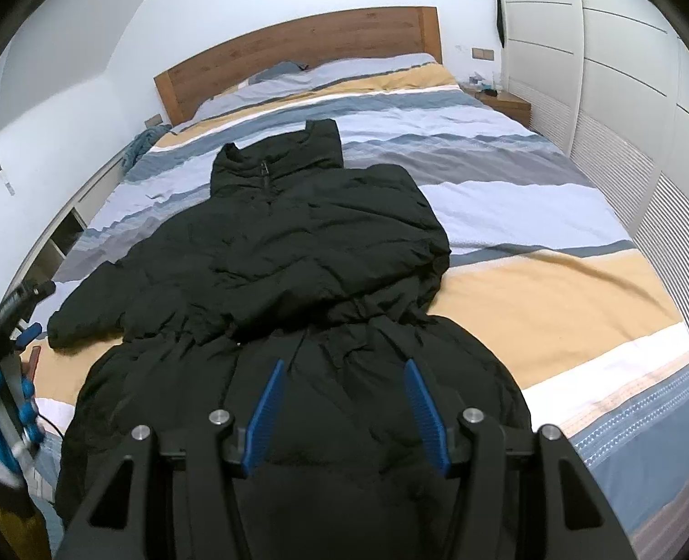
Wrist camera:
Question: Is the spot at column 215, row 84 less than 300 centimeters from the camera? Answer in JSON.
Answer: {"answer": true}

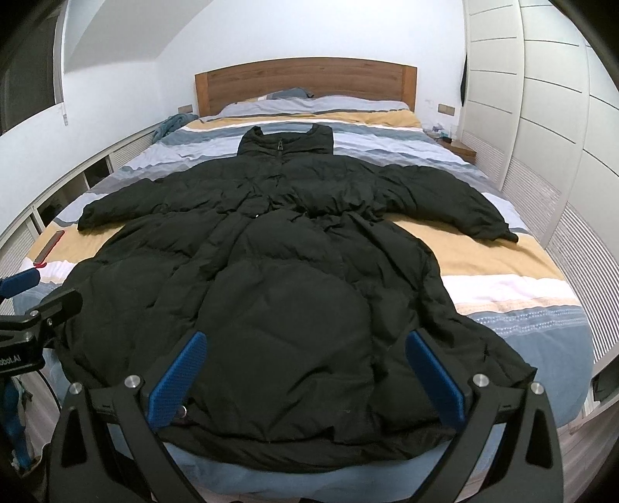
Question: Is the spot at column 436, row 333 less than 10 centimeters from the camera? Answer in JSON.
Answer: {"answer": false}

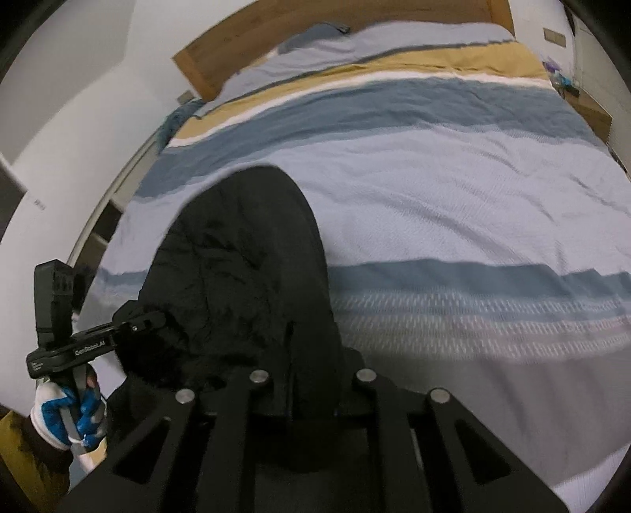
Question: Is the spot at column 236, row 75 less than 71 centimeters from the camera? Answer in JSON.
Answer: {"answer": false}

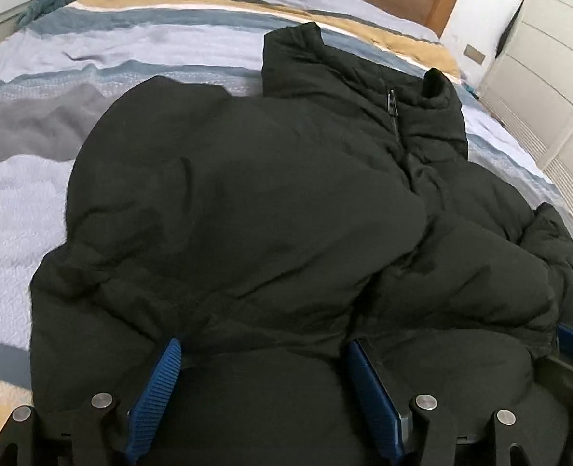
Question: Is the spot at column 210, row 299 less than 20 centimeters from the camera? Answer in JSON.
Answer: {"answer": true}

